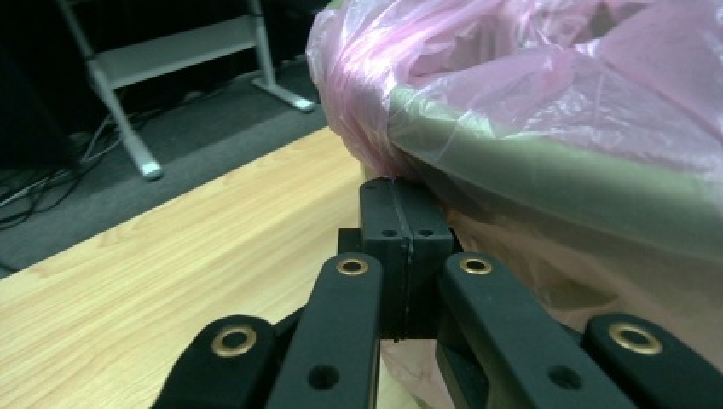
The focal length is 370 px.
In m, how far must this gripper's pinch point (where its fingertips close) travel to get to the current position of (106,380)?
0.233

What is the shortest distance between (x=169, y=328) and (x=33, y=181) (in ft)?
5.345

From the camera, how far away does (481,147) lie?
0.293 ft

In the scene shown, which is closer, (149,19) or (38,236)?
(38,236)

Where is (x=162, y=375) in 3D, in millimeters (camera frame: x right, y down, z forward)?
(-127, 109, 234)

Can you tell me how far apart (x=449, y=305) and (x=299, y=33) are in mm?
2075

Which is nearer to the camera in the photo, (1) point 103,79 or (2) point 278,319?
(2) point 278,319

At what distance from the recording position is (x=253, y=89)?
6.710 ft

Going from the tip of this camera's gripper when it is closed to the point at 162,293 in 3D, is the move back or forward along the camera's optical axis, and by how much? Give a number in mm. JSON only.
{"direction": "forward", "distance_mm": 167}

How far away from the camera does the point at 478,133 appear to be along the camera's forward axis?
3.53 inches

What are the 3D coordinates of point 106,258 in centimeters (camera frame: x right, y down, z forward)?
(-21.5, 4.5, 31.0)

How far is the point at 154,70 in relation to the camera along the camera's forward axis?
62.21 inches

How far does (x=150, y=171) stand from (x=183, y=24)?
0.744 meters

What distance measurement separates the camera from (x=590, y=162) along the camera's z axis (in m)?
0.077

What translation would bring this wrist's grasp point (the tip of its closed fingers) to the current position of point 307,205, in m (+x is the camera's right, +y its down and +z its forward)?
(-0.061, -0.007, 0.240)

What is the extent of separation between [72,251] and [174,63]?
157.7 cm

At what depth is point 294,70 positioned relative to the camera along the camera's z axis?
2.195 metres

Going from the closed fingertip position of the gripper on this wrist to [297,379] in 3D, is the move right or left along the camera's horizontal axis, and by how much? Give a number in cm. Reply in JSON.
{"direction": "left", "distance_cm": 1.8}

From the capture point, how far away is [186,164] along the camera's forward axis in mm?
1528

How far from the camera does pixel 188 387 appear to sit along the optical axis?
5.0 cm

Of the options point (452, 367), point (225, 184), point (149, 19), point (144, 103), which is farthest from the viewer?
point (144, 103)

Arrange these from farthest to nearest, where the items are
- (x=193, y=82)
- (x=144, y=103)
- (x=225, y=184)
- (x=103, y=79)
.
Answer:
(x=193, y=82), (x=144, y=103), (x=103, y=79), (x=225, y=184)

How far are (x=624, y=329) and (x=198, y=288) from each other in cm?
28.3

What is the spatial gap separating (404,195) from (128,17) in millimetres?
1913

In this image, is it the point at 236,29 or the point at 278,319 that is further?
the point at 236,29

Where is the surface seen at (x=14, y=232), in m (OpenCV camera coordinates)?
(-1.178, 0.094, 1.246)

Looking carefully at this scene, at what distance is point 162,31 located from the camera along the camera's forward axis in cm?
165.5
